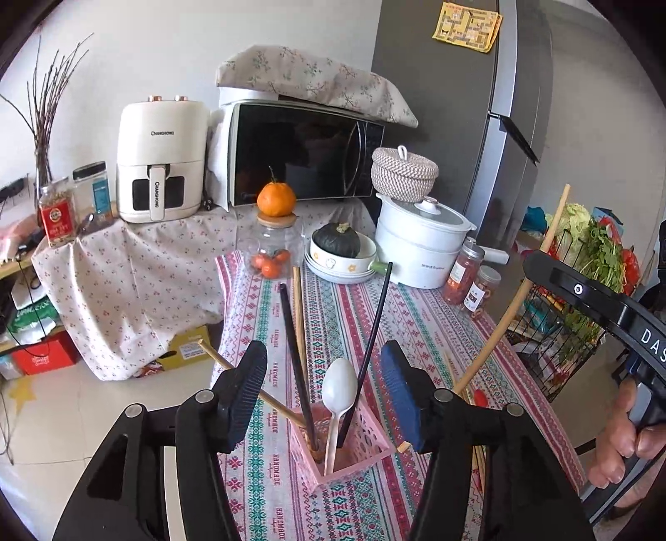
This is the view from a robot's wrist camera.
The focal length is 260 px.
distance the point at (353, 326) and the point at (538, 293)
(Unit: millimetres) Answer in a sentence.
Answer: The distance is about 512 millimetres.
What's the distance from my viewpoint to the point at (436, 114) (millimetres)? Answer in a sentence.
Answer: It's about 677 millimetres away.
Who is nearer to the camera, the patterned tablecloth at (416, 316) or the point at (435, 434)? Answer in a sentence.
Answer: The nearer one is the point at (435, 434).
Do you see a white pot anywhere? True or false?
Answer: true
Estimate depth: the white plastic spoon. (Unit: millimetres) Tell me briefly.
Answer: 217 millimetres, roughly.
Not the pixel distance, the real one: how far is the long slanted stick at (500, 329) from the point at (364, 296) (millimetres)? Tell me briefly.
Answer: Just about 424 millimetres.
